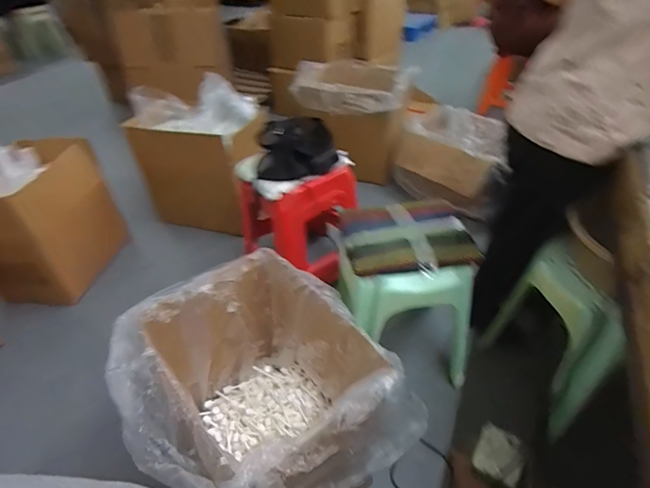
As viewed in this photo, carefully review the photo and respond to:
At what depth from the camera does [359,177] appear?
205.2 cm

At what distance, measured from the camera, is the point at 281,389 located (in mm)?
1012

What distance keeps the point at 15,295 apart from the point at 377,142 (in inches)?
63.76

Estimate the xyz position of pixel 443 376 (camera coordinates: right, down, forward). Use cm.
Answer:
(35.4, 39.4, 116.3)

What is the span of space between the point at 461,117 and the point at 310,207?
1.131 m

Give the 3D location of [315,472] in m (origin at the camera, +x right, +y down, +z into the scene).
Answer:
(-0.014, 0.334, 0.572)

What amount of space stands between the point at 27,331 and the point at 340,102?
1.536 meters

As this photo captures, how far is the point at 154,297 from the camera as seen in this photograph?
0.845 meters

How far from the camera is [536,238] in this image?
3.252 feet

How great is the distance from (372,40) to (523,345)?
6.122 feet

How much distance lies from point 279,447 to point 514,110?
79.7 centimetres

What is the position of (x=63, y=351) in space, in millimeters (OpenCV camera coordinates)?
(-991, 408, 1479)

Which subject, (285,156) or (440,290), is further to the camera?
(285,156)

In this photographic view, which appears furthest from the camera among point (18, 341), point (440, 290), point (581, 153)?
point (18, 341)

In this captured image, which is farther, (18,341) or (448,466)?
(18,341)

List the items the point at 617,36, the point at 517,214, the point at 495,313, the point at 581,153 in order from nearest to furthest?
the point at 617,36 → the point at 581,153 → the point at 517,214 → the point at 495,313

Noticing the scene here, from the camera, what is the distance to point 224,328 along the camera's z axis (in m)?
0.895

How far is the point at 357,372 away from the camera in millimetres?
765

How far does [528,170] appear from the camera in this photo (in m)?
0.901

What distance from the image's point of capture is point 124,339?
77.7 cm

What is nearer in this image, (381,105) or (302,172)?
(302,172)

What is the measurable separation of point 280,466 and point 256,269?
17.84 inches

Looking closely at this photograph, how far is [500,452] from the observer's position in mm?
924
